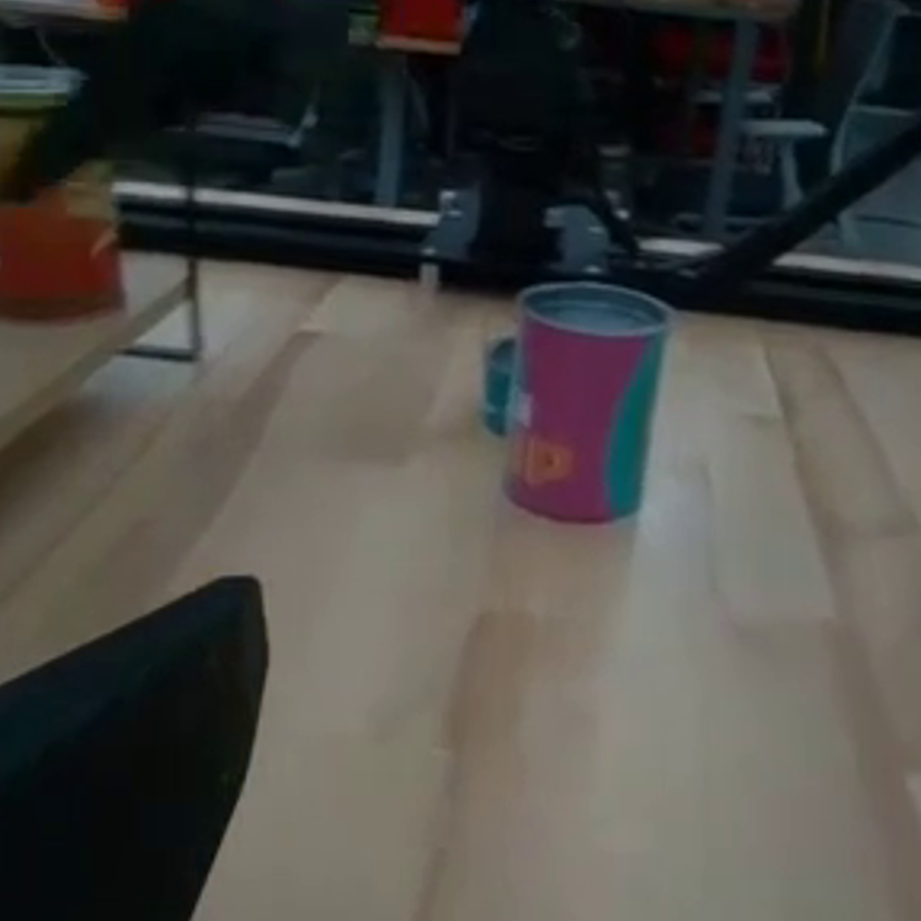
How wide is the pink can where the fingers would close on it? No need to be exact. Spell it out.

five centimetres

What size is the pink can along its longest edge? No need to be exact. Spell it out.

ten centimetres

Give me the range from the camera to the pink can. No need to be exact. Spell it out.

forty-one centimetres

